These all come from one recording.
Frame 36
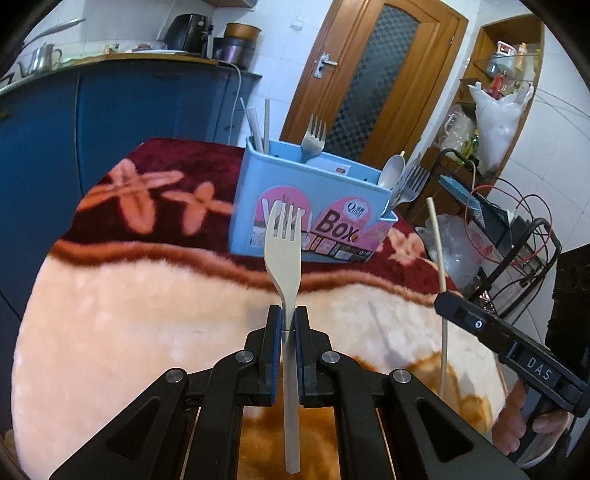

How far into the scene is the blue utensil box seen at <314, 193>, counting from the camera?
7.7 inches

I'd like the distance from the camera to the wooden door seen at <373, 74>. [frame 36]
39.1 inches

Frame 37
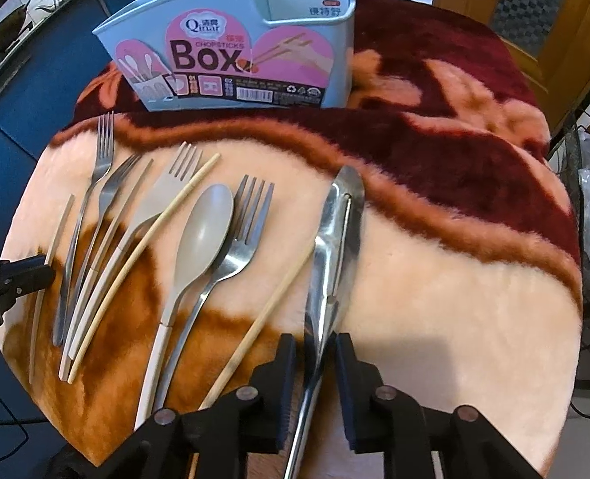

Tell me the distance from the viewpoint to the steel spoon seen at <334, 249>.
4.7 inches

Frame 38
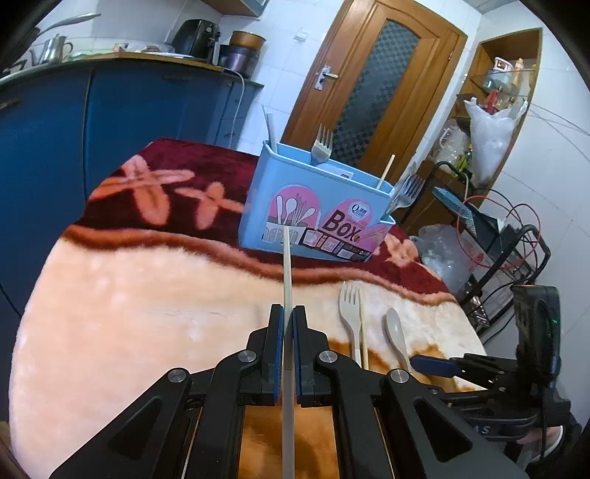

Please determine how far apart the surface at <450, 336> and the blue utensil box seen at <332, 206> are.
9.9 inches

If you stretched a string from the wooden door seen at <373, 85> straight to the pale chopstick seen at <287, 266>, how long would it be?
58.6 inches

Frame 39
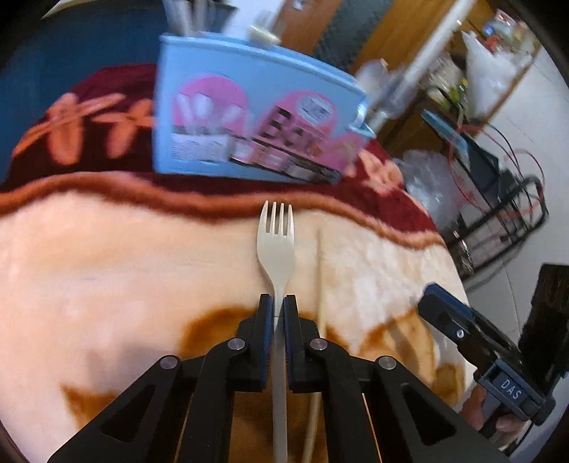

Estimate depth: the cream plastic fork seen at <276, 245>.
5.5 inches

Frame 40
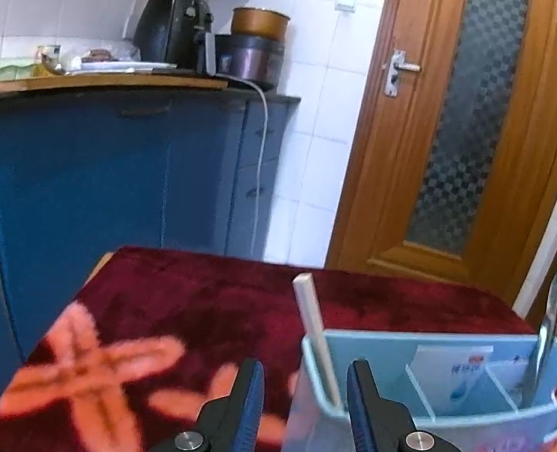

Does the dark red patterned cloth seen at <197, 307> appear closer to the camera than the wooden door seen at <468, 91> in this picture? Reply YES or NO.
YES

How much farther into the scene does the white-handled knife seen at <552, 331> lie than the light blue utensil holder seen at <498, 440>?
2.3 inches

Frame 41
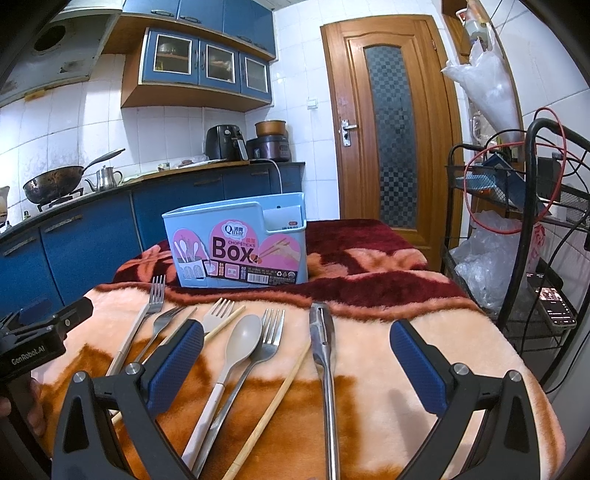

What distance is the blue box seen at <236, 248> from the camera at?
10.4 inches

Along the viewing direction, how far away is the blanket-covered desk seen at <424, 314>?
7.5 inches

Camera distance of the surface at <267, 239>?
10.3 inches

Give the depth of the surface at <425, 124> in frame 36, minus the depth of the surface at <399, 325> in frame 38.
35.3 inches

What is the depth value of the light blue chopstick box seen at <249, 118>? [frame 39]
5.1 inches

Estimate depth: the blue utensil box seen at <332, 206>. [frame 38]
9.0 inches

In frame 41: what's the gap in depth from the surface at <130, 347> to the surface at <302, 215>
4.8 inches

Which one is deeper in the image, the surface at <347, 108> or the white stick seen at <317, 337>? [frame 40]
the surface at <347, 108>

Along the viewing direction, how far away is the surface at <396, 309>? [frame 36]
9.4 inches

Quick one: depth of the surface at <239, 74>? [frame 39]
4.0 inches

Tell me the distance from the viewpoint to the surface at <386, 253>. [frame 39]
7.8 inches

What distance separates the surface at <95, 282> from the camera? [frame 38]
5.3 inches

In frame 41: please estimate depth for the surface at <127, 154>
36.5 inches

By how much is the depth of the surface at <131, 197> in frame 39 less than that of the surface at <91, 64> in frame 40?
26.0 inches

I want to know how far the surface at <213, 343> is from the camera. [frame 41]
7.2 inches

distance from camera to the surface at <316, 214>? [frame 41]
66.5 inches

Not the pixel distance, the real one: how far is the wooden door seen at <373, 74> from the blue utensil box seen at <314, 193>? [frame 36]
54.5 inches

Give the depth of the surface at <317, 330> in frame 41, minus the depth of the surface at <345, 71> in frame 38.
-33.4 inches

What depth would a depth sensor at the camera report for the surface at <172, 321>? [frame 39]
4.0 inches

